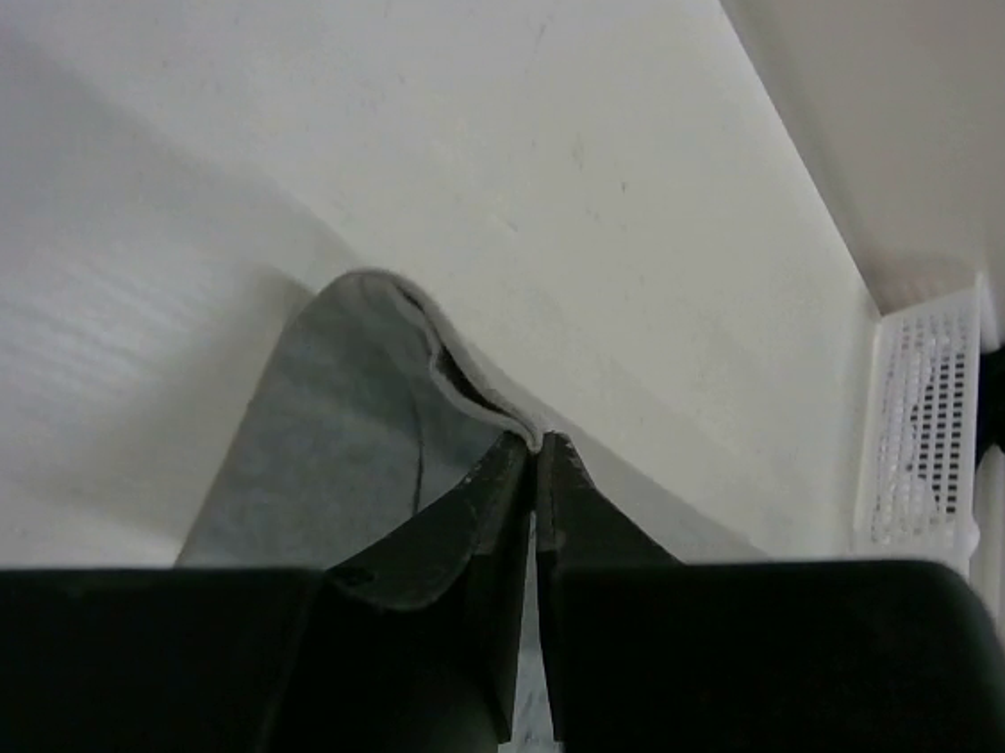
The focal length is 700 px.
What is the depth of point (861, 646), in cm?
3.1
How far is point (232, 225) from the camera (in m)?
0.213
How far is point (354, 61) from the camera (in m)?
0.249
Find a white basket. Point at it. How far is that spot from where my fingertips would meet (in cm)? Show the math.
Where the fingertips would meet: pixel (532, 448), depth ≈ 14.9 cm
White basket: pixel (918, 468), depth ≈ 67.0 cm
Forward = object depth − fingertip depth = 67.0 − 14.9 = 52.1 cm
Right of the fingertips ≈ 35.8 cm
Down from the fingertips ≈ 7.8 cm
Straight-line distance = √(forward² + right² + down²) = √(52.1² + 35.8² + 7.8²) = 63.7 cm
